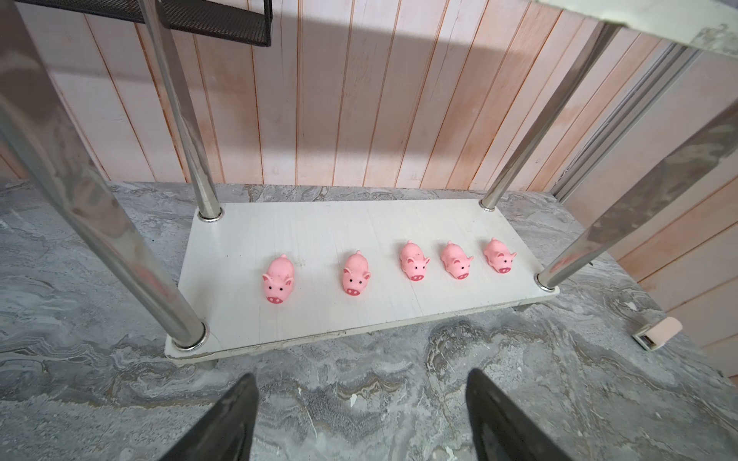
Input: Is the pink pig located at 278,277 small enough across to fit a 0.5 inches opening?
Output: No.
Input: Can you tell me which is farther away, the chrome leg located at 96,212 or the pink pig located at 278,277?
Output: The pink pig.
